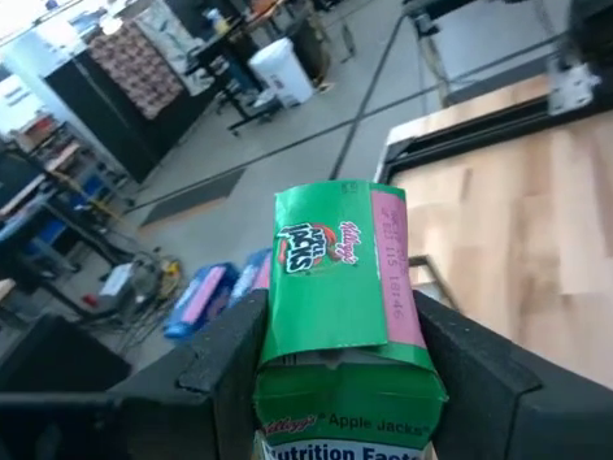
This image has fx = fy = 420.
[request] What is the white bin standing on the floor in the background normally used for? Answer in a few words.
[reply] Holding trash
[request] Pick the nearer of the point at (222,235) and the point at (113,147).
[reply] It's the point at (222,235).
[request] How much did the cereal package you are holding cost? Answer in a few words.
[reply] Can't tell from the photo
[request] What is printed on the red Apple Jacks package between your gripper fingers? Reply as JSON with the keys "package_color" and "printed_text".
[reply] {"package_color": "green, not red", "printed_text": "Kellogg's Apple Jacks, Nutrition Facts"}
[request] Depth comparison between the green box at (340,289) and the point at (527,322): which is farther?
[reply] The point at (527,322).
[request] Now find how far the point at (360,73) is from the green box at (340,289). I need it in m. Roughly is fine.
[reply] Approximately 4.3 m.
